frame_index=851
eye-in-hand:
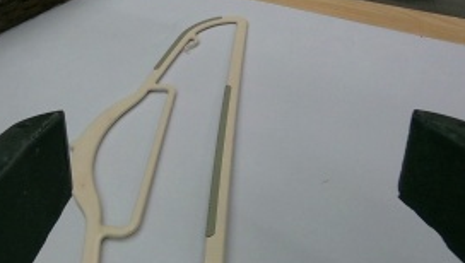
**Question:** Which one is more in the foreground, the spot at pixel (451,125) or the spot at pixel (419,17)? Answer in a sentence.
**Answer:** The closer one is the spot at pixel (451,125).

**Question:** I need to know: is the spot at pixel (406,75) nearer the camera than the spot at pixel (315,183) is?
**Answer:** no

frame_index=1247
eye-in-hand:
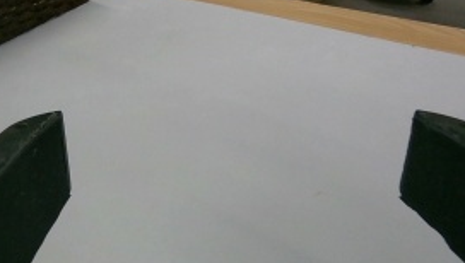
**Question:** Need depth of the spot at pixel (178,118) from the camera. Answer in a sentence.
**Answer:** Its depth is about 32.3 cm.

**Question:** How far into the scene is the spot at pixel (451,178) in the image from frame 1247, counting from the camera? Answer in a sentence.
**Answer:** It's about 8.5 cm away.

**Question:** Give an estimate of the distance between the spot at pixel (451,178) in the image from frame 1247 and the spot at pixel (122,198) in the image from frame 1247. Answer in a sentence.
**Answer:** That's roughly 22.1 cm.

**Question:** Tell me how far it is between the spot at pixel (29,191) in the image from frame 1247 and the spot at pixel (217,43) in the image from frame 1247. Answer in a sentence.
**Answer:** They're about 35.6 cm apart.

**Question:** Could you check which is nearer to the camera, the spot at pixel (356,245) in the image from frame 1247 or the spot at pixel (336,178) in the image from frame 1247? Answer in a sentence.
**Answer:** The spot at pixel (356,245) in the image from frame 1247 is nearer the lens.

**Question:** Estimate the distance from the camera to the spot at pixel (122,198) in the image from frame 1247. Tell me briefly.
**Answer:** Looks like 26.3 cm.

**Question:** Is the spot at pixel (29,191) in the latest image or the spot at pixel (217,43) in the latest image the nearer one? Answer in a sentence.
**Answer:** The closer one is the spot at pixel (29,191) in the latest image.

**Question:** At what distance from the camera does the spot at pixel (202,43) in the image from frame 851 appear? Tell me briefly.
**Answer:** 39.4 cm or so.

